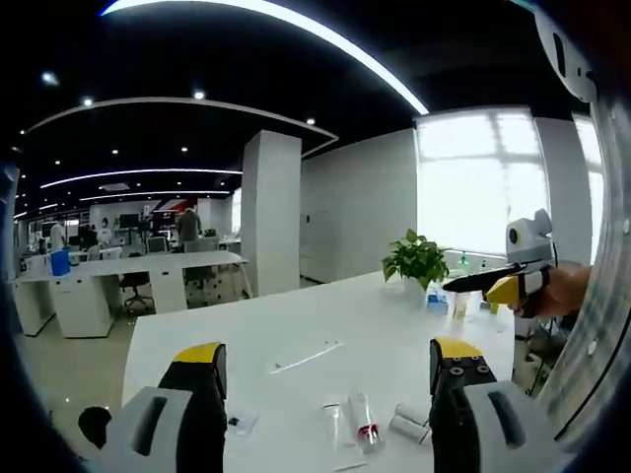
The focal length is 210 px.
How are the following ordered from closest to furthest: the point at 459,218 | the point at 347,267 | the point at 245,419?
the point at 245,419 → the point at 459,218 → the point at 347,267

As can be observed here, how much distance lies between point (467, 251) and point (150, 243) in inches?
189.61

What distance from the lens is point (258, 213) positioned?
2.598 m

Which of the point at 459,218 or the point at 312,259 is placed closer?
the point at 459,218

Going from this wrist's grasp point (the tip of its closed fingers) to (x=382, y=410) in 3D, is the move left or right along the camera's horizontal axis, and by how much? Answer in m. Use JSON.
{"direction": "right", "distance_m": 0.130}

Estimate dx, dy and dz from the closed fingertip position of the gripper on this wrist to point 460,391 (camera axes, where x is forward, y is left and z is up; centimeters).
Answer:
(-7.7, -5.0, 0.1)

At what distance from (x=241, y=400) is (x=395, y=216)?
8.508 ft

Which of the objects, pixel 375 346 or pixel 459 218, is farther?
pixel 459 218

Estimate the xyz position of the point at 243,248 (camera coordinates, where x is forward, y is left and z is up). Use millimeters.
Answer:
(2980, 1232, 6)

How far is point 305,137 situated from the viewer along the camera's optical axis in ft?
10.263

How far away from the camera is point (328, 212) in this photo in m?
3.487

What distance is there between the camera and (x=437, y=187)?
213.4 cm

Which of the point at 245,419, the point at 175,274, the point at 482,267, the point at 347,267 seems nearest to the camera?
the point at 245,419

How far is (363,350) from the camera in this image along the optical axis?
0.611 m

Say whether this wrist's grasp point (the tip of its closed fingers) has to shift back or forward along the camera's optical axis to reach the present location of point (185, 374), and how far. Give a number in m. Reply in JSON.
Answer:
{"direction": "back", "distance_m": 0.063}

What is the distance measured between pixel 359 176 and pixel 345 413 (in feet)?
9.916

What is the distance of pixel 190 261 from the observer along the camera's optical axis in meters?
2.074

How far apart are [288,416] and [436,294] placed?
89.2 centimetres

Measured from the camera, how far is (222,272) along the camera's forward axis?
4.164 meters

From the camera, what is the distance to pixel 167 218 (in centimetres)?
360.8

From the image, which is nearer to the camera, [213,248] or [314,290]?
[314,290]

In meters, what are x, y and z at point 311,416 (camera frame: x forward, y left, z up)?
(0.340, 0.029, -0.358)

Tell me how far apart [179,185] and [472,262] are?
6.609 meters

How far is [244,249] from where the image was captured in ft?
9.646

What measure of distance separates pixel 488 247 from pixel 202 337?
2.483m

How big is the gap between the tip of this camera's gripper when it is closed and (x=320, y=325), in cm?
71.2

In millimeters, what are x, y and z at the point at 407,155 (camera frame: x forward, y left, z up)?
(2344, -1071, 1214)
